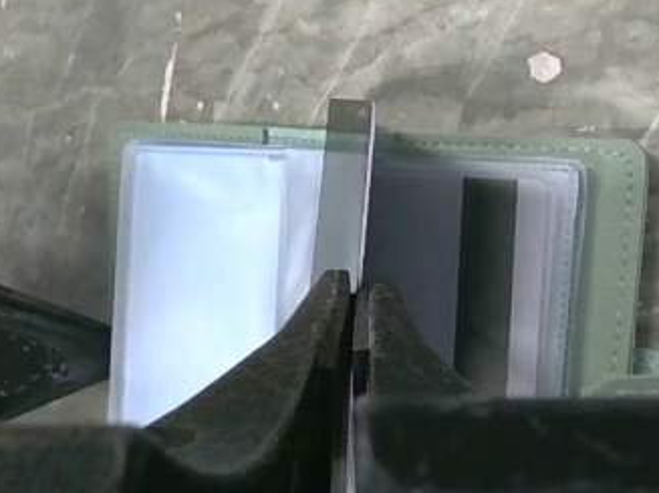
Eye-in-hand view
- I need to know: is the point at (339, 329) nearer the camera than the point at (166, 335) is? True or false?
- true
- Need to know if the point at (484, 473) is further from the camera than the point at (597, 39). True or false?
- false
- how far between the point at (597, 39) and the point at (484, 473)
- About 14.6 cm, straight-line.
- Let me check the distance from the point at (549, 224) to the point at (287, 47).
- That's roughly 8.9 cm.
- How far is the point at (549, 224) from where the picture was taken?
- 16.1 cm, roughly.
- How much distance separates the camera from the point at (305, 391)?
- About 9.2 cm.
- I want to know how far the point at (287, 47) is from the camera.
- Somewhere near 21.0 cm.
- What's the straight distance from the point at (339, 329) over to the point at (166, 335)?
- I'd say 11.6 cm.
